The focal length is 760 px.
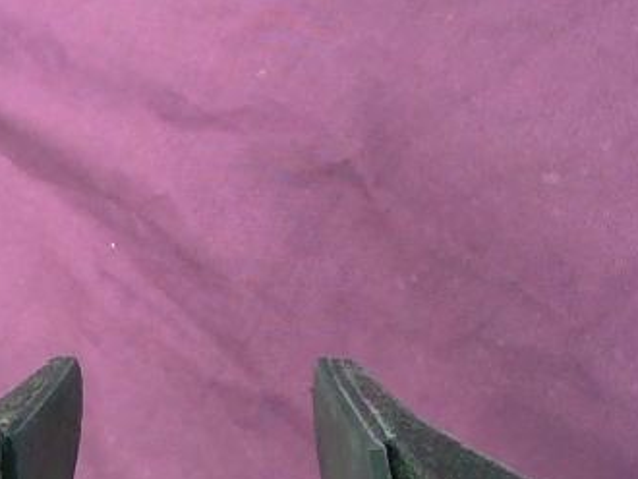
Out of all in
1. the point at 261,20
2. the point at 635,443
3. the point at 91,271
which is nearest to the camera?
the point at 635,443

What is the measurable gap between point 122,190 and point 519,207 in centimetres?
13.5

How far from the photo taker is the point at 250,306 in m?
0.258

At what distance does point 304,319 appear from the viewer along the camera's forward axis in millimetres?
253

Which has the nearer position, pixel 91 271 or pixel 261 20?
pixel 261 20

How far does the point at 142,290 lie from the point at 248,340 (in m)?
0.044

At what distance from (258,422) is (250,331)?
0.031 meters

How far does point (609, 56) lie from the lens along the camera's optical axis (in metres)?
0.227

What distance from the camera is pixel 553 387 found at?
23.2 centimetres

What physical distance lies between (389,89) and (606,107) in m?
0.062

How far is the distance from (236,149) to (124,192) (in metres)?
0.046

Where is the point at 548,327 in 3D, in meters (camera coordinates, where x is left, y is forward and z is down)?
(-0.067, 0.232, 0.026)

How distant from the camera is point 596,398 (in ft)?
0.751

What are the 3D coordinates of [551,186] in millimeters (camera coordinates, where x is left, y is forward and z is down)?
(-67, 232, -15)

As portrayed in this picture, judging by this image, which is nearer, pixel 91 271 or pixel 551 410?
pixel 551 410

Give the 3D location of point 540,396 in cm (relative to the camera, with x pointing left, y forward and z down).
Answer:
(-6.5, 23.3, 4.7)

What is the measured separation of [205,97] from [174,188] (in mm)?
33

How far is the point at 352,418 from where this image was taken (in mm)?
109

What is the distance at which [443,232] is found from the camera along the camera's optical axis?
9.45 inches

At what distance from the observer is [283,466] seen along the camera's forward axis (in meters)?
0.256

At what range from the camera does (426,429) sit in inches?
4.13

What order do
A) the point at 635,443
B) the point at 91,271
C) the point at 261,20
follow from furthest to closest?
the point at 91,271, the point at 261,20, the point at 635,443
